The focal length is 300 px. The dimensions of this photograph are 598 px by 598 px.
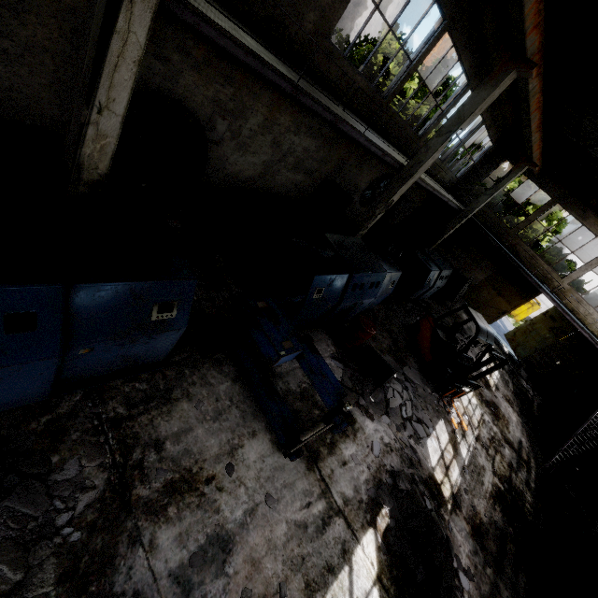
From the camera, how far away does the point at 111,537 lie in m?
3.34

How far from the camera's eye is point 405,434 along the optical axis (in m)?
7.70

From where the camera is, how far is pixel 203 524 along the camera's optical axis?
393 centimetres

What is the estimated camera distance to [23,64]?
5.32 m

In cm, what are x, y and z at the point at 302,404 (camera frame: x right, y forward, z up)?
(7, 624, -219)

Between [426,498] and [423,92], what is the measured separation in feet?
76.6

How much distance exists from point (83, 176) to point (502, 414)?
1563 cm

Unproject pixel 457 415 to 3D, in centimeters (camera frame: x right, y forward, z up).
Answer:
(531, 1002, -390)

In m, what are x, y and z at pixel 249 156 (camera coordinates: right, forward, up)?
(-1.60, 9.56, 4.56)

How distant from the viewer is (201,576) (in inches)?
142

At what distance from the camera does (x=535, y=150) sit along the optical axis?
1457 cm

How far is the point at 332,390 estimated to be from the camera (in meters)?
4.59

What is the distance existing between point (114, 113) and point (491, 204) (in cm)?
2617

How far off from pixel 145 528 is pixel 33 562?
39.9 inches

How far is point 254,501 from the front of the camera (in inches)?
177

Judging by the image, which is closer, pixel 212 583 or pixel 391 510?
pixel 212 583

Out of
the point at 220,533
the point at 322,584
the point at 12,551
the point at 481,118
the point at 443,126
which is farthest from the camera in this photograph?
the point at 481,118

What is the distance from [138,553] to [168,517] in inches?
17.0

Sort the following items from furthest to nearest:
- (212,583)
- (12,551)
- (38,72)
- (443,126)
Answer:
1. (443,126)
2. (38,72)
3. (212,583)
4. (12,551)

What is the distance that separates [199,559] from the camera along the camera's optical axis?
3.67m

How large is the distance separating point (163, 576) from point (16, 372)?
9.12ft

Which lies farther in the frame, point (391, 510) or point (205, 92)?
point (205, 92)
